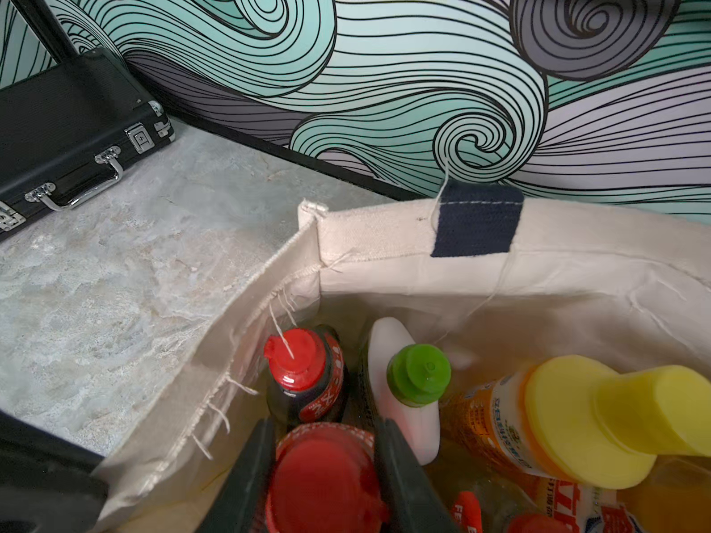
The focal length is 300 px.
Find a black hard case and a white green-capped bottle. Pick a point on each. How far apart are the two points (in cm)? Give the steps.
Black hard case: at (38, 138), depth ≈ 41.6 cm
White green-capped bottle: at (420, 376), depth ≈ 15.9 cm
Offset in the image plane ≈ 49.7 cm
Depth offset = 41.6 - 15.9 = 25.7 cm
Total distance = √(offset in the image plane² + depth offset²) = √(49.7² + 25.7²) = 56.0 cm
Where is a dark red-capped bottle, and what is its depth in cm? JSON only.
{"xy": [301, 371], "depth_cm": 14.4}
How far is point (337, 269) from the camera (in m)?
0.169
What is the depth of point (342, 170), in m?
0.491
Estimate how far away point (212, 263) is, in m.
0.402
